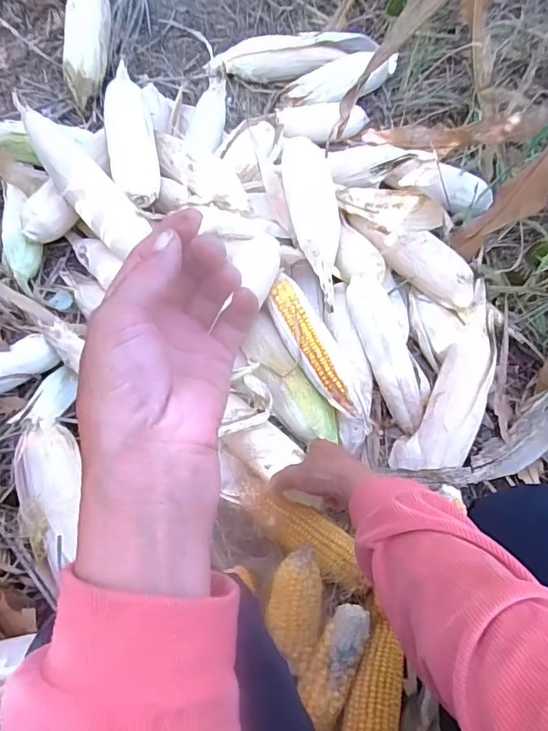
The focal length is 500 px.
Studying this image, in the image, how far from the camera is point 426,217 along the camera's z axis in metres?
0.620

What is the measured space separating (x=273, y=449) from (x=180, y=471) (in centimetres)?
37.0

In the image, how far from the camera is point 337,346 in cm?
65.3

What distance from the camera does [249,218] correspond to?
0.697m

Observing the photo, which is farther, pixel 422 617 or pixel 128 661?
pixel 422 617

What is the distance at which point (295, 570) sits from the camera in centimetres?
56.1

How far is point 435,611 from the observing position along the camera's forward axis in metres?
0.314

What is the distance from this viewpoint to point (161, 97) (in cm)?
80.1

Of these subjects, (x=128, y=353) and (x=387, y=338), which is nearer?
(x=128, y=353)

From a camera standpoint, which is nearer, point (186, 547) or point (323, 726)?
point (186, 547)

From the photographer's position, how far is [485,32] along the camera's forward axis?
80.3 cm

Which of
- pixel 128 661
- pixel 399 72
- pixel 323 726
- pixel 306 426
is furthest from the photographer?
pixel 399 72

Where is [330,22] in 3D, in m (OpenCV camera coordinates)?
(0.102, -0.622, 0.899)

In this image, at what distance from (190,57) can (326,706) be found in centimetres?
101.7

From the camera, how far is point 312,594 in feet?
1.829

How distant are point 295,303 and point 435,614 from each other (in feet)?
1.391

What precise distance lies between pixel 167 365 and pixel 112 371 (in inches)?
1.08

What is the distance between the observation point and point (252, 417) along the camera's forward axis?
60.3 centimetres

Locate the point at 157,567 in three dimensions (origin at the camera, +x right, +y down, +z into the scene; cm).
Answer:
(-5.0, 8.6, 21.1)

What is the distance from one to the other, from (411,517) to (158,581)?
0.222 meters

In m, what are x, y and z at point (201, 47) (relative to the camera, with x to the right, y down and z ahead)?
(-0.134, -0.589, 0.918)

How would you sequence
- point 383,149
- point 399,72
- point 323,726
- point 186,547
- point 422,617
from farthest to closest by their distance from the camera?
point 399,72
point 383,149
point 323,726
point 422,617
point 186,547

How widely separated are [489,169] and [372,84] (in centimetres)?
25.6
